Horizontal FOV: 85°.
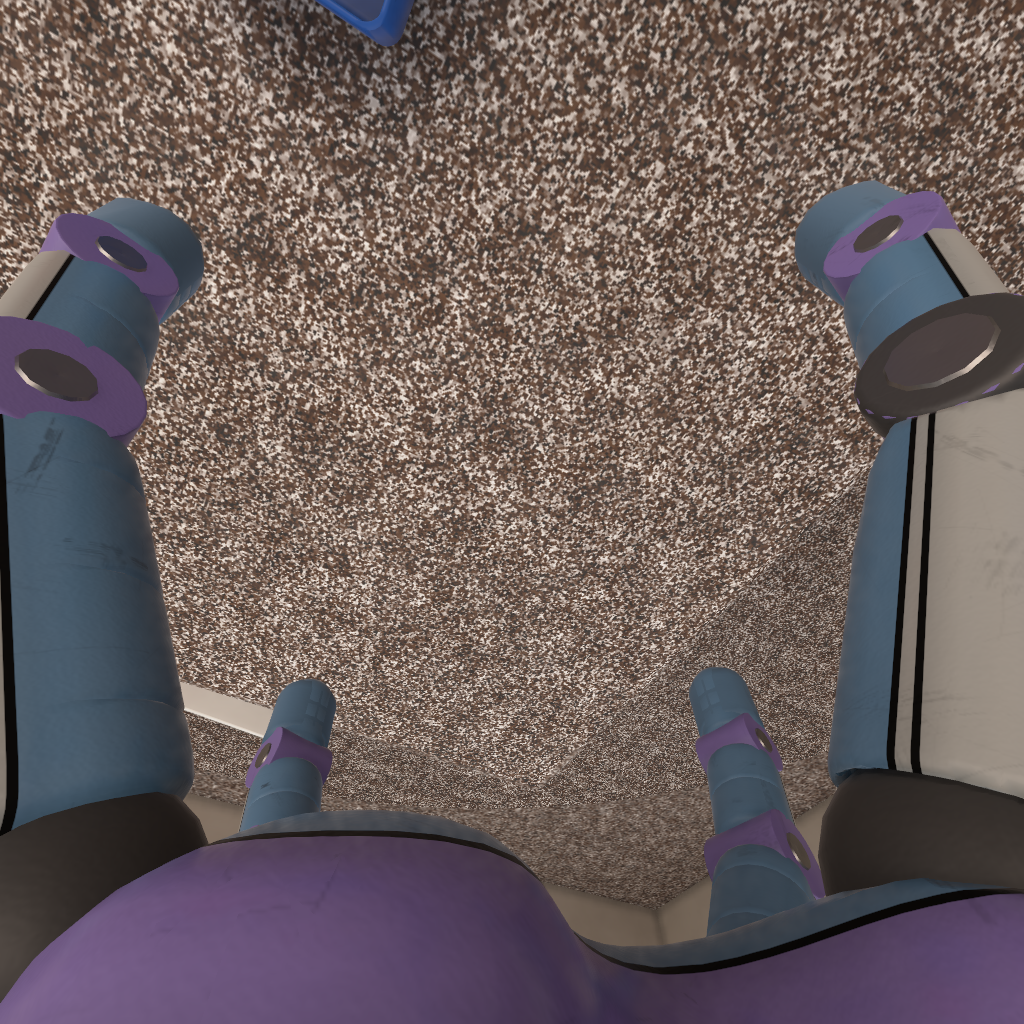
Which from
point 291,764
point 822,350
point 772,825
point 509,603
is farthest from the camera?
point 509,603

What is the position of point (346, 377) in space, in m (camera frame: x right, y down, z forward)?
(-0.119, -0.096, 0.400)

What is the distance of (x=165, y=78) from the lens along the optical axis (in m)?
0.306

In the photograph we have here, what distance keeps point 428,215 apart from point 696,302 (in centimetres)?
18.4

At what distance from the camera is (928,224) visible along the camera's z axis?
9.3 centimetres

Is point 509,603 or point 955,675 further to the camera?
point 509,603

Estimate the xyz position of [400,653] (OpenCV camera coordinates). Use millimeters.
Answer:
(-111, 141, 556)

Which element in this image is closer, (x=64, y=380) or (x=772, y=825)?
(x=64, y=380)

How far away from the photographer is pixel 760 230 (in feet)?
1.159

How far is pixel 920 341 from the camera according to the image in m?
0.077

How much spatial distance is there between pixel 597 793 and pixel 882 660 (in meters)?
2.311

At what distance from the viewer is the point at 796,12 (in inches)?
11.66

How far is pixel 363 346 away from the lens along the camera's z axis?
1.274 feet

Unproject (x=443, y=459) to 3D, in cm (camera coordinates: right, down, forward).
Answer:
(-5.4, -4.1, 43.8)

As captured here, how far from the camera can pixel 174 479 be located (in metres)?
0.443

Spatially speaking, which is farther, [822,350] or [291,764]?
[822,350]

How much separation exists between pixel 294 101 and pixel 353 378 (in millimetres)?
161

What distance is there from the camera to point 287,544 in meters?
0.480

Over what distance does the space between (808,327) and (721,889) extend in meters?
0.369

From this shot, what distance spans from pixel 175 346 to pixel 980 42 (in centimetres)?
51.4

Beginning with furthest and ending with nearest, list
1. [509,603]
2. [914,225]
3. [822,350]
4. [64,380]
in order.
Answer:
[509,603]
[822,350]
[914,225]
[64,380]

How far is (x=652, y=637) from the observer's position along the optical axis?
1.805 ft

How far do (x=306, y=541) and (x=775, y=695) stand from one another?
177.4 cm
